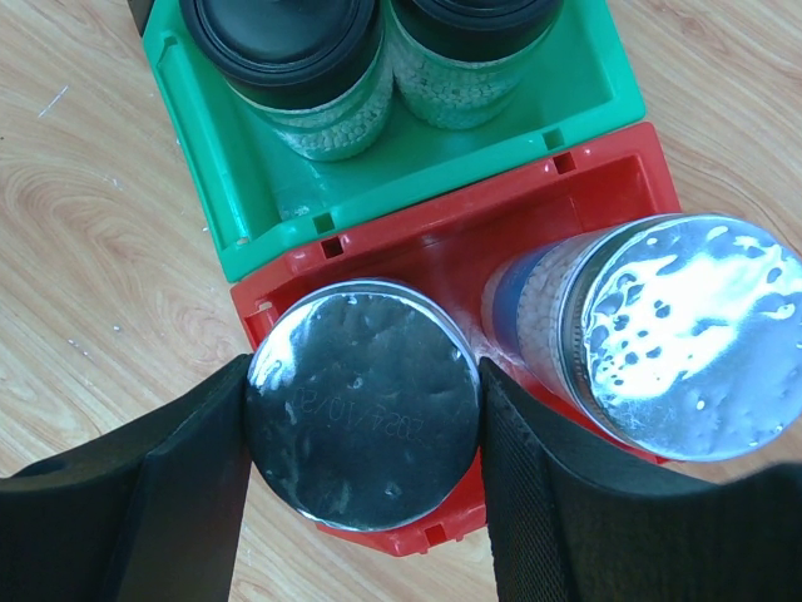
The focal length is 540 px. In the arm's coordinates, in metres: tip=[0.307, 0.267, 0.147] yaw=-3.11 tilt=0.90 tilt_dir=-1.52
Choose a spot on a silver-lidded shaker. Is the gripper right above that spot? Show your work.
Silver-lidded shaker: at (362, 401)
Where the gripper would land: (365, 368)
Gap right in the picture ≈ 0.002 m
Gap up in the picture ≈ -0.004 m
Picture right, in the arm's axes = (cos(yaw), sin(yaw)) = (cos(-3.11), sin(-3.11)) = (-1.000, -0.032)
Picture up, in the arm's axes = (-sin(yaw), cos(yaw)) = (0.032, -1.000)
Move = gap right · picture right + gap up · picture up = 0.002 · (-1.000, -0.032) + (-0.004) · (0.032, -1.000) = (-0.002, 0.004) m
Target = tip + move = (0.307, 0.267) + (-0.002, 0.004) = (0.305, 0.271) m
Length of the move = √((-0.002)² + 0.004²) = 0.004 m
Lined up (within 0.02 m)? 0.004 < 0.02, so yes
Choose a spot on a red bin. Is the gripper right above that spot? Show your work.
Red bin: at (613, 158)
Where the gripper would land: (365, 368)
Gap right in the picture ≈ 0.085 m
Gap up in the picture ≈ 0.070 m
Picture right, in the arm's axes = (cos(yaw), sin(yaw)) = (cos(-3.11), sin(-3.11)) = (-1.000, -0.032)
Picture up, in the arm's axes = (-sin(yaw), cos(yaw)) = (0.032, -1.000)
Move = gap right · picture right + gap up · picture up = 0.085 · (-1.000, -0.032) + 0.070 · (0.032, -1.000) = (-0.083, -0.073) m
Target = tip + move = (0.307, 0.267) + (-0.083, -0.073) = (0.224, 0.194) m
Length of the move = √((-0.083)² + (-0.073)²) = 0.111 m
Lined up (within 0.02 m)? 0.111 ≥ 0.02, so no
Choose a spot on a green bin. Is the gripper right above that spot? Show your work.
Green bin: at (237, 188)
Where the gripper would land: (365, 368)
Gap right in the picture ≈ -0.062 m
Gap up in the picture ≈ 0.070 m
Picture right, in the arm's axes = (cos(yaw), sin(yaw)) = (cos(-3.11), sin(-3.11)) = (-1.000, -0.032)
Picture up, in the arm's axes = (-sin(yaw), cos(yaw)) = (0.032, -1.000)
Move = gap right · picture right + gap up · picture up = -0.062 · (-1.000, -0.032) + 0.070 · (0.032, -1.000) = (0.064, -0.068) m
Target = tip + move = (0.307, 0.267) + (0.064, -0.068) = (0.371, 0.199) m
Length of the move = √(0.064² + (-0.068)²) = 0.093 m
Lined up (within 0.02 m)? 0.093 ≥ 0.02, so no
